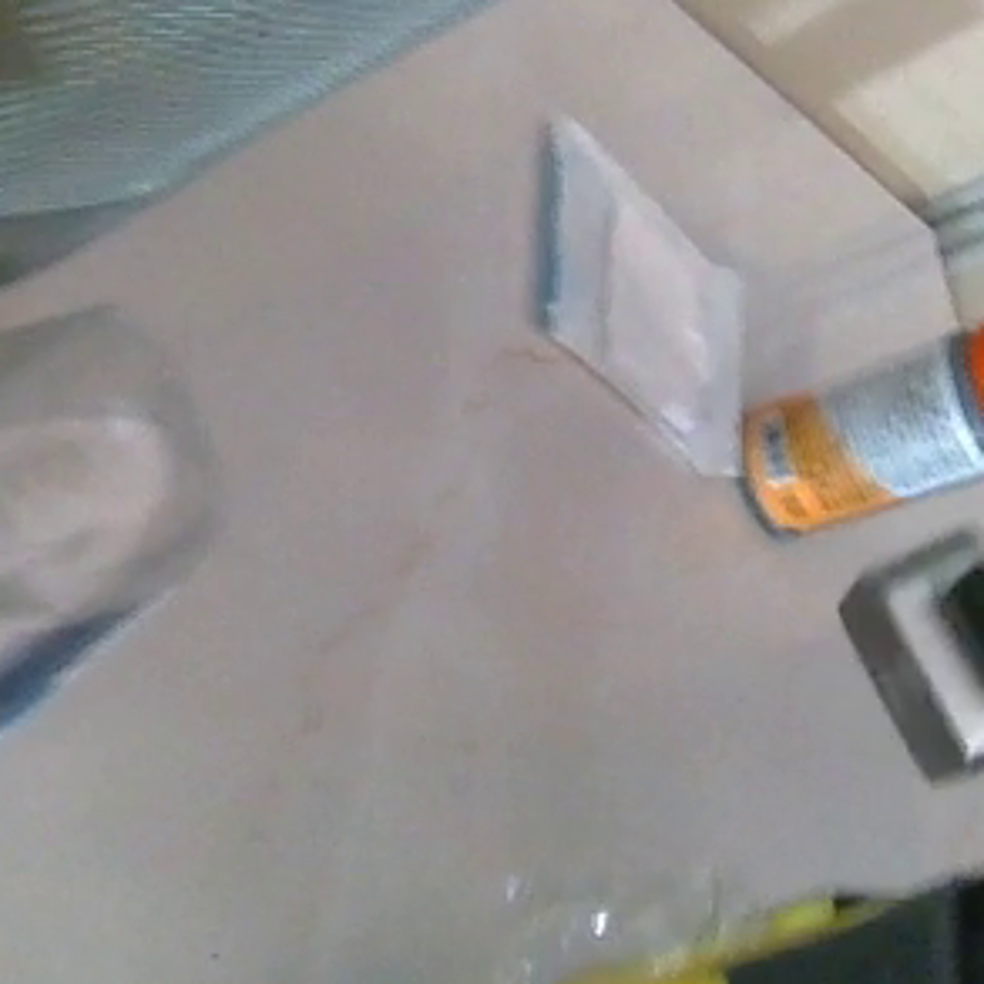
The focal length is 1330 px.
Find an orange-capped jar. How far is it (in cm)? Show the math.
Location: (978, 404)
Edges: (884, 365), (927, 492)
Size in pixels = sqrt((927 - 884)^2 + (492 - 365)^2) = 134 px
True size: about 4.6 cm
Depth = focal length * true size / size in pixels = 1330 * 4.6 / 134 = 45.7 cm
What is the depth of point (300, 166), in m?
0.350
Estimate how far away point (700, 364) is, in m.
0.481
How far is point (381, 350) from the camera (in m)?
0.351
